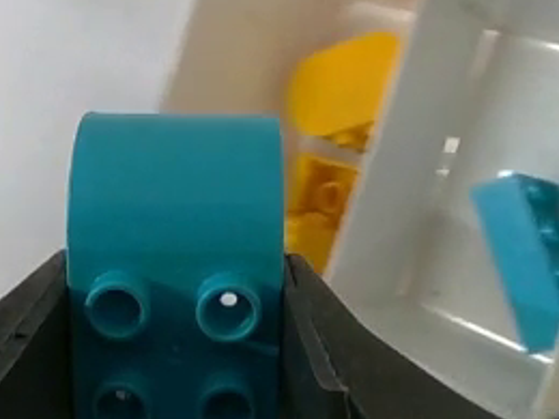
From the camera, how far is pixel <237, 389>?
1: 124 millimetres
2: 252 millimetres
1: 124 millimetres
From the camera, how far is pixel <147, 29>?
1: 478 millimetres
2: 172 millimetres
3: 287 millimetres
1: 478 millimetres
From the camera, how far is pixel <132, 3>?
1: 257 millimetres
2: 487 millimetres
2: 487 millimetres
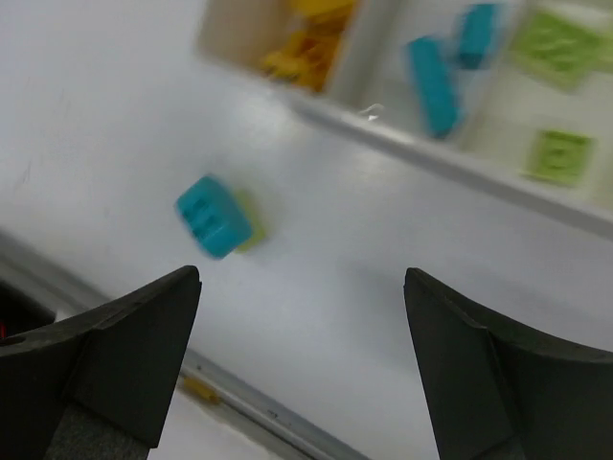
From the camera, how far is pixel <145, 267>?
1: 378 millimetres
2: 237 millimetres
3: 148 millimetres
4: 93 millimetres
1: 378 millimetres
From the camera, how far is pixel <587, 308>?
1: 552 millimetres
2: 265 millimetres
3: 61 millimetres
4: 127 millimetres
2: 265 millimetres
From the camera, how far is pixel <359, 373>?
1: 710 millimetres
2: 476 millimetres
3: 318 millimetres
3: 318 millimetres
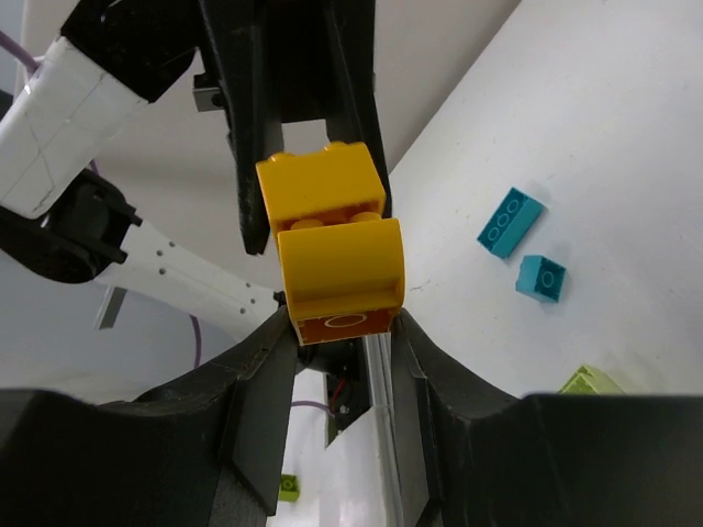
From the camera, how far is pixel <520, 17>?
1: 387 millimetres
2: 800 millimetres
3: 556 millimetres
3: 556 millimetres
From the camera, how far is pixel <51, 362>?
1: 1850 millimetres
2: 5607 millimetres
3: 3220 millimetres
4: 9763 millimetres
1: 1850 millimetres
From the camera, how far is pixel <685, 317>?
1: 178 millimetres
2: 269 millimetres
2: 269 millimetres
